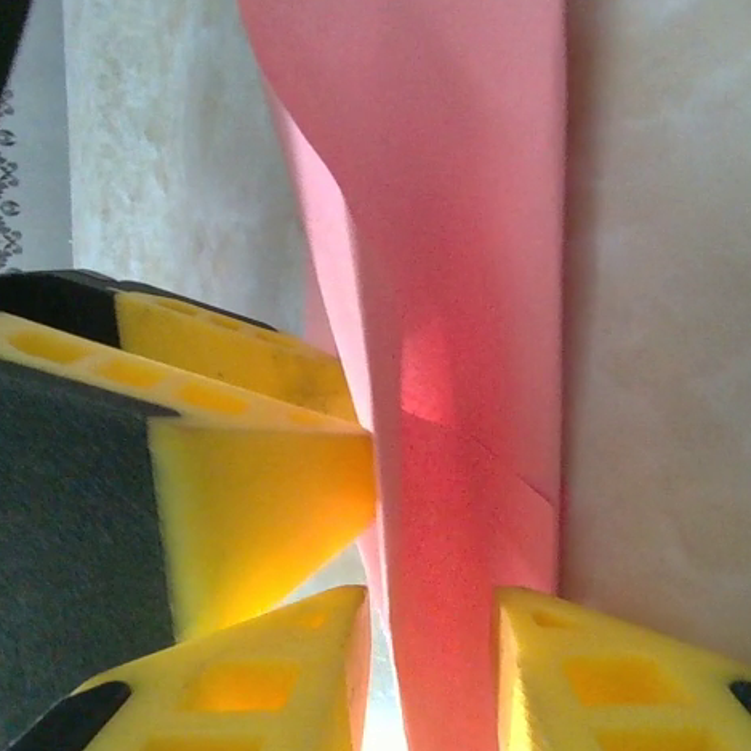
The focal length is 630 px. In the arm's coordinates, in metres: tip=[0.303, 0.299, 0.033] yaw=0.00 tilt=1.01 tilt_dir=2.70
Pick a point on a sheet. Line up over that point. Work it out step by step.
Sheet: at (460, 309)
Going straight down, the gripper lands at: (533, 585)
Error right in the picture ≈ -0.014 m
Error up in the picture ≈ 0.046 m
Picture right, in the arm's axes = (cos(yaw), sin(yaw)) = (cos(0.00), sin(0.00)) = (1.000, 0.000)
Picture up, in the arm's axes = (-sin(yaw), cos(yaw)) = (0.000, 1.000)
Move = error right × picture right + error up × picture up = -0.014 × (1.000, 0.000) + 0.046 × (0.000, 1.000) = (-0.014, 0.046) m
Goal = tip + move = (0.303, 0.299) + (-0.014, 0.046) = (0.289, 0.345) m
Length of the move = √((-0.014)² + 0.046²) = 0.048 m
Lined up already (within 0.02 m)? 0.048 ≥ 0.02, so no
